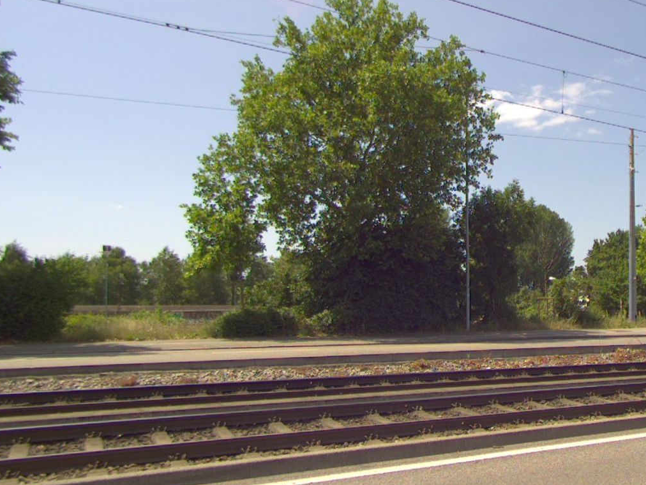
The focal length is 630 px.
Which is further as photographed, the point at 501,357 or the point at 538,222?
the point at 538,222

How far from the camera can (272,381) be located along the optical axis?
11.2 meters

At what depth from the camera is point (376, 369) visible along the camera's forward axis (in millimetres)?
12275

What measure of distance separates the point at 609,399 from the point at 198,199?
822 inches

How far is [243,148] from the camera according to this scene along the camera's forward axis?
27822 millimetres

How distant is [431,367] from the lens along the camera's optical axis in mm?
12502

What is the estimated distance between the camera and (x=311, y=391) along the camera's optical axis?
961 cm

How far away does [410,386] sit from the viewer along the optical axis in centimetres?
965

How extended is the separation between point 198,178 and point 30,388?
57.7ft

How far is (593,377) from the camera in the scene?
1072 cm

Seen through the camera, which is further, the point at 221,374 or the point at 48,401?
the point at 221,374

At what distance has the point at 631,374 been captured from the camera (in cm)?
1107

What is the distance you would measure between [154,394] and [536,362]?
320 inches

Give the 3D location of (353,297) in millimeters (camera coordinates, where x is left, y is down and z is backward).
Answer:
(-1420, 2350, -28390)

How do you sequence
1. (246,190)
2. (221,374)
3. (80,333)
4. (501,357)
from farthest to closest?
(246,190) → (80,333) → (501,357) → (221,374)

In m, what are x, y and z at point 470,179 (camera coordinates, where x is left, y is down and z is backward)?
(-6.93, -2.91, -29.24)

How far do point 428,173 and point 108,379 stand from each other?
18.8 m

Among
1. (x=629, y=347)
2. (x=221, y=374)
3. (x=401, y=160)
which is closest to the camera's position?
(x=221, y=374)

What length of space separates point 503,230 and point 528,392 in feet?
76.3

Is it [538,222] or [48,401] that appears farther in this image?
[538,222]

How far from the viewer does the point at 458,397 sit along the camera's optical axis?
906 cm

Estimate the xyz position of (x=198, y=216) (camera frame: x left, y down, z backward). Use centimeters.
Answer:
(480, -94, -2649)

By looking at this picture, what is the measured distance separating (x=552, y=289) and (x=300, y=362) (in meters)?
26.4
